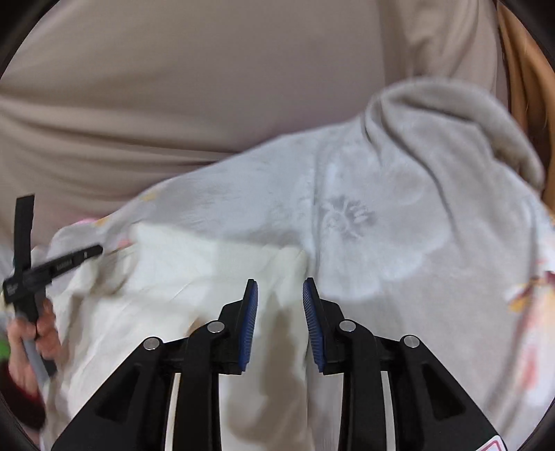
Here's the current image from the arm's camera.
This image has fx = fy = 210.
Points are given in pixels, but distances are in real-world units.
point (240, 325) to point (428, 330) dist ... 14.0 cm.
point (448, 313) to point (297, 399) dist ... 13.3 cm.
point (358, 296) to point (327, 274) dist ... 3.3 cm.
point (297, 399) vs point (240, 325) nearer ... Point (240, 325).
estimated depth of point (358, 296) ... 15.1 cm.
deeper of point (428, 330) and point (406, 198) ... Point (406, 198).
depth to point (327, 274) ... 17.2 cm.
